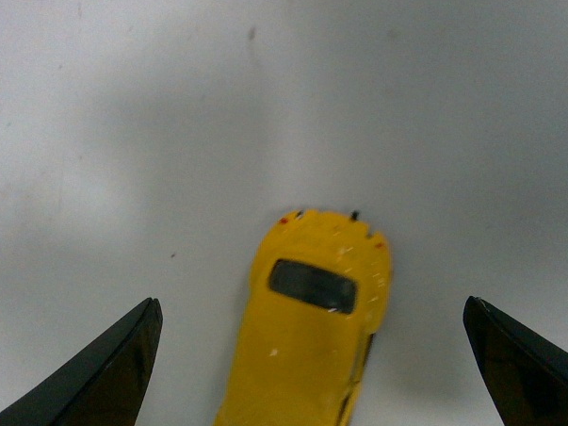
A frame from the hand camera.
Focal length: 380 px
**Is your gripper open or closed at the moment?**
It is open

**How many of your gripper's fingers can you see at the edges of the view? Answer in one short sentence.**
You can see two gripper fingers.

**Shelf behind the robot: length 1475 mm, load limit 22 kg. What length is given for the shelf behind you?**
1475 mm

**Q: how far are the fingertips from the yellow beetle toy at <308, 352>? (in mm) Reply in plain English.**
Measured from the fingertips, the yellow beetle toy at <308, 352> is 14 mm away.

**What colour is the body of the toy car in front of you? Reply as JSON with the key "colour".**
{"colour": "yellow"}

